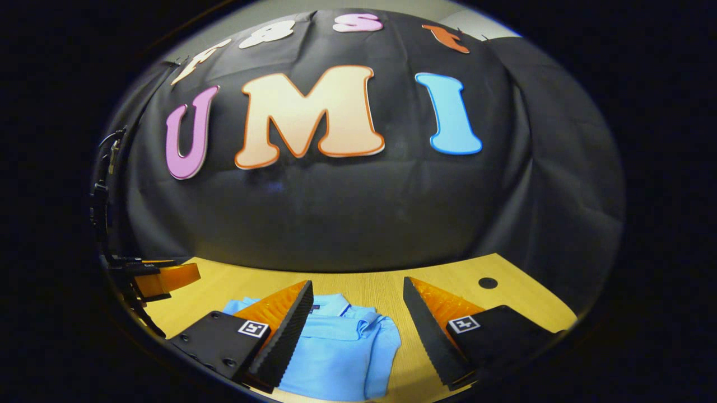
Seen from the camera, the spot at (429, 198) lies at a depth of 0.42 m.
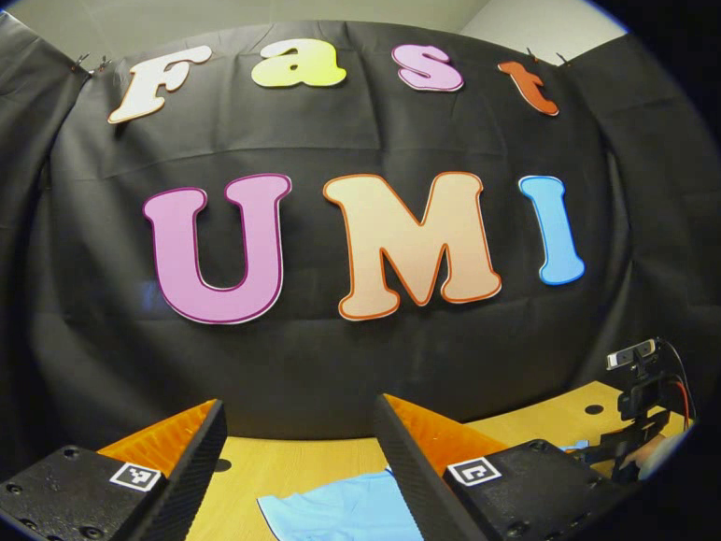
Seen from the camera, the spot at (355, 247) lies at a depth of 0.53 m.
